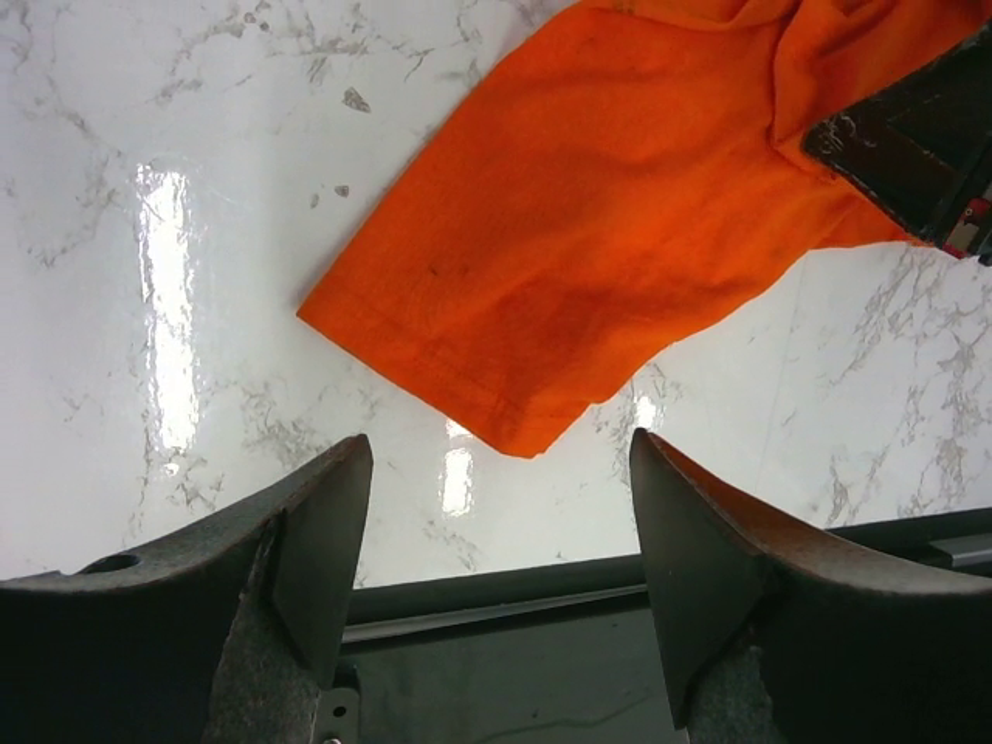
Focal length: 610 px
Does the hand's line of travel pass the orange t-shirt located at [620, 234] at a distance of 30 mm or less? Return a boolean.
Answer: false
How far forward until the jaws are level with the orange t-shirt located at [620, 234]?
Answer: I'd say 13.6 cm.
